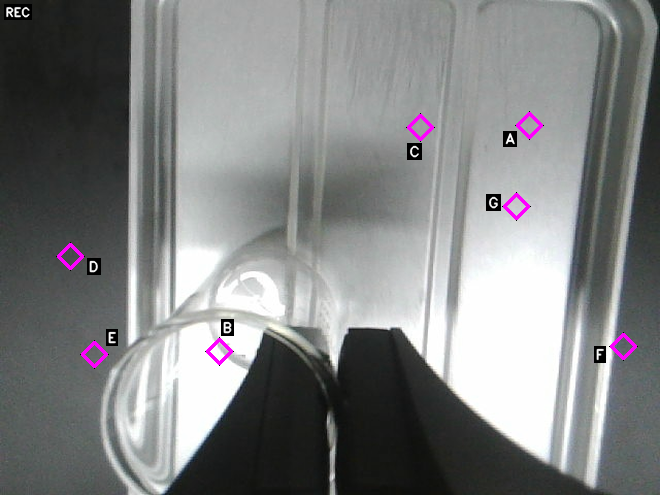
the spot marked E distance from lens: 16.9 cm
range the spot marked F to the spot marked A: 7.6 cm
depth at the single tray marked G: 15.7 cm
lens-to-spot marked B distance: 15.9 cm
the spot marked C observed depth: 15.4 cm
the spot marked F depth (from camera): 16.2 cm
